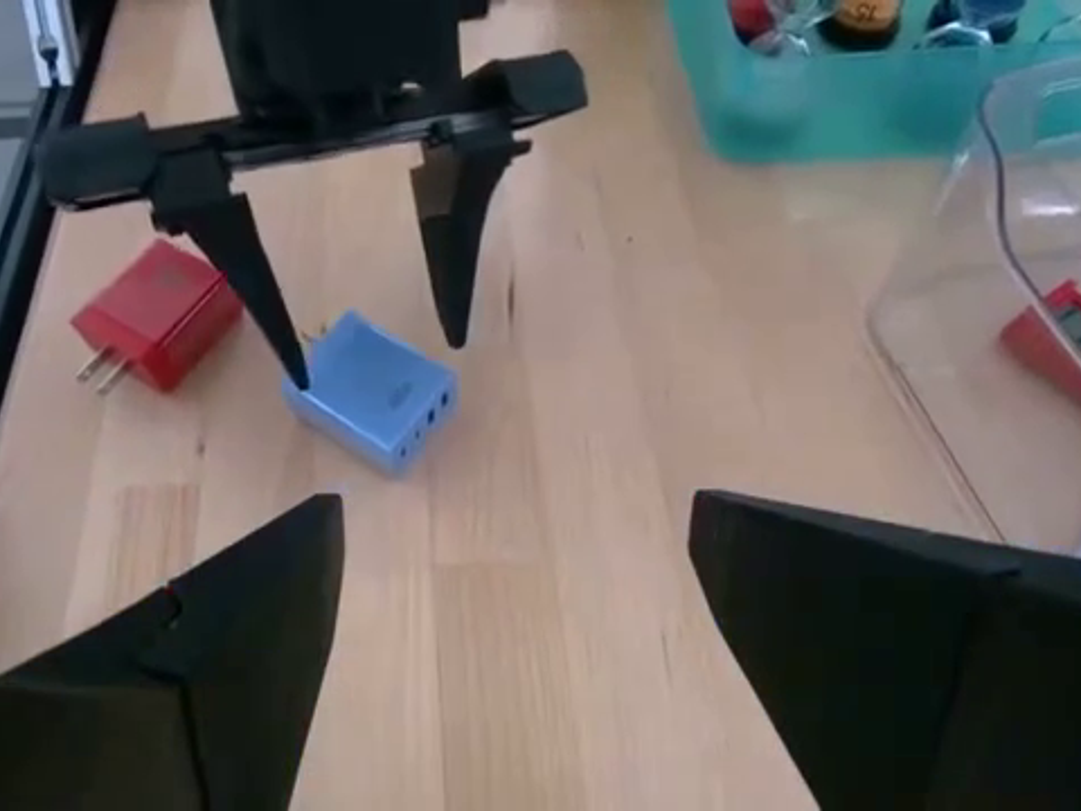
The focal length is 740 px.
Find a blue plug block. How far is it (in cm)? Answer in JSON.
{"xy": [379, 402], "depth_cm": 29.0}
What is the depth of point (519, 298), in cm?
34.7
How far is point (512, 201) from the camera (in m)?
0.38
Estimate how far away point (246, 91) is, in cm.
23.2
